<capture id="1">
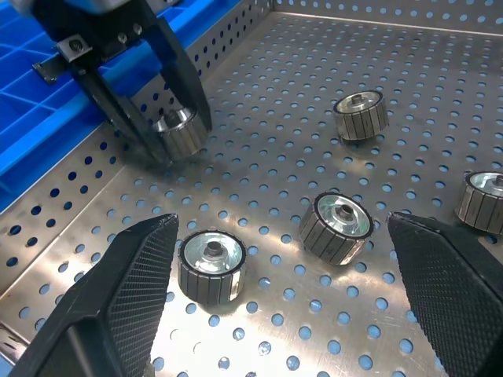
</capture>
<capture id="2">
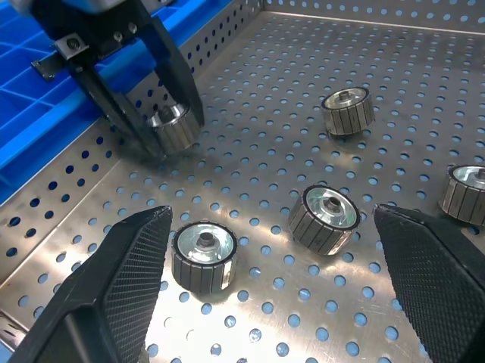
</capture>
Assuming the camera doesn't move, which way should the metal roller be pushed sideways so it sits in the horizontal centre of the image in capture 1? Left
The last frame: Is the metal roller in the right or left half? Right
